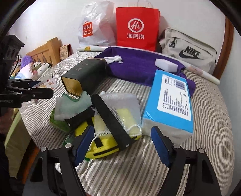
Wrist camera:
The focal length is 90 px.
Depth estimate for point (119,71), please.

26.9 cm

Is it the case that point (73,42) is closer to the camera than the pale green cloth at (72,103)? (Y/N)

N

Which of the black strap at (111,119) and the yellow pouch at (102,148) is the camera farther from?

the black strap

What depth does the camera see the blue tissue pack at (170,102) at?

14.1 cm

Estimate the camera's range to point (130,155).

13.9 cm

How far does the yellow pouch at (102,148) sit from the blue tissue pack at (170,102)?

13.2 cm

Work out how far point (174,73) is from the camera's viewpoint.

28.7 cm

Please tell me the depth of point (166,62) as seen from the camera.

28.5 cm

